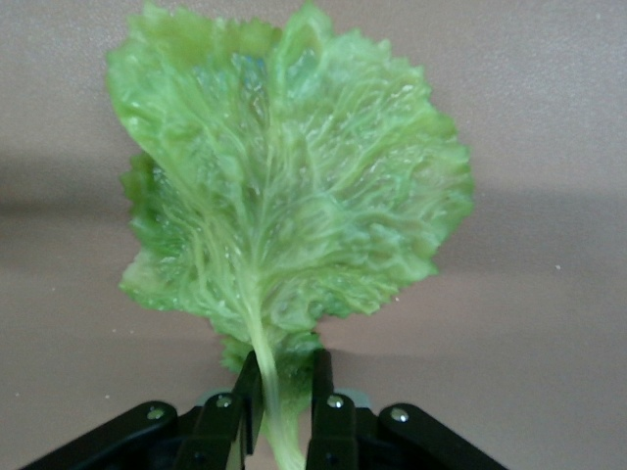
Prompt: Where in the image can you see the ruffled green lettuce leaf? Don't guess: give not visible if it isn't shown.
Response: (284,196)

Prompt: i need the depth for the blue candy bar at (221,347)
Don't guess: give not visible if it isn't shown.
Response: not visible

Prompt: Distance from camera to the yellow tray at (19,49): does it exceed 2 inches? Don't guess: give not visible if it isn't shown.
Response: not visible

